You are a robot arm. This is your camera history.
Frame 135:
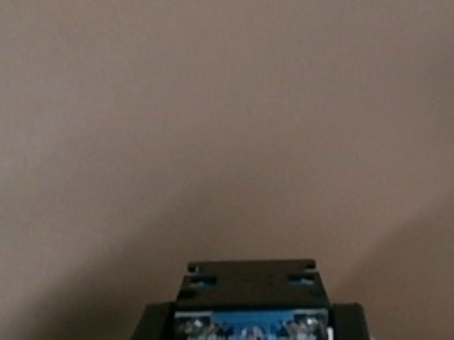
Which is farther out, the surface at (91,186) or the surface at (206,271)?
surface at (91,186)
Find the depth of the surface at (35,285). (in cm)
37.4
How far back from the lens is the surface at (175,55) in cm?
33.5
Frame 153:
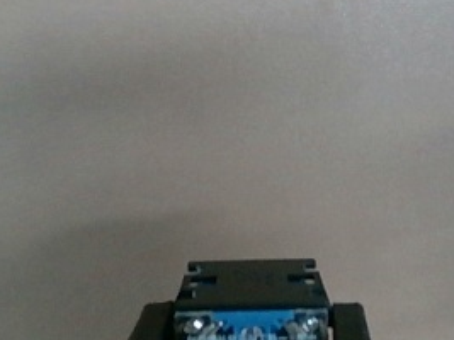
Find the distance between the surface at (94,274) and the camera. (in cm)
27.8
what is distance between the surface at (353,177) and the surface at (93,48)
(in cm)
11.3
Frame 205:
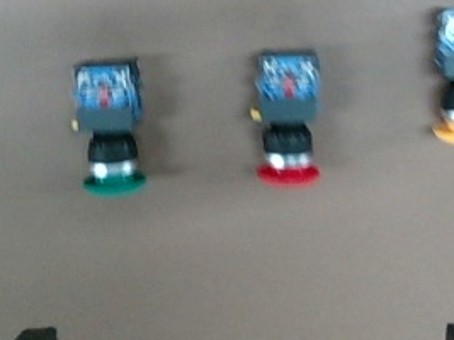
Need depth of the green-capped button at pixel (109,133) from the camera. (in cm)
40.0
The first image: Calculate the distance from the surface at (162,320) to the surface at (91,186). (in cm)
21.1
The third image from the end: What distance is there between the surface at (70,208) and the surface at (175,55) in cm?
9.9
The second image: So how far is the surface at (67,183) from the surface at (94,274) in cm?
3.9
